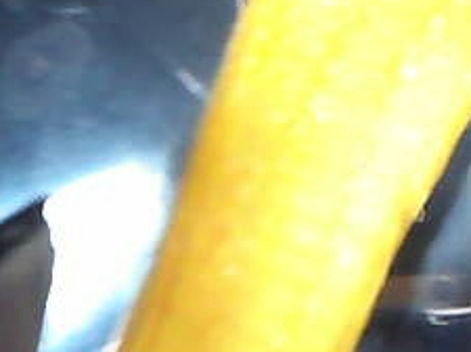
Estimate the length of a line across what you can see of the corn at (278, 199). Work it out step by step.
Physical span ≈ 3.1 cm
Endpoints: (186, 164), (397, 245)
Span in pixels = √((397 - 186)² + (245 - 164)²) = 226 px
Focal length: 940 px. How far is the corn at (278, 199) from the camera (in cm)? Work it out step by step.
Distance = focal length × physical span / span in pixels = 940 × 3.1 / 226 = 12.9 cm
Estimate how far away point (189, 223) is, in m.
0.127
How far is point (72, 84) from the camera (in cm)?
17.3
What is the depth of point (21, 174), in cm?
17.2
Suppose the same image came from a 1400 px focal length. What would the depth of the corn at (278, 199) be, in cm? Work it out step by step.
Distance = focal length × physical span / span in pixels = 1400 × 3.1 / 226 = 19.2 cm
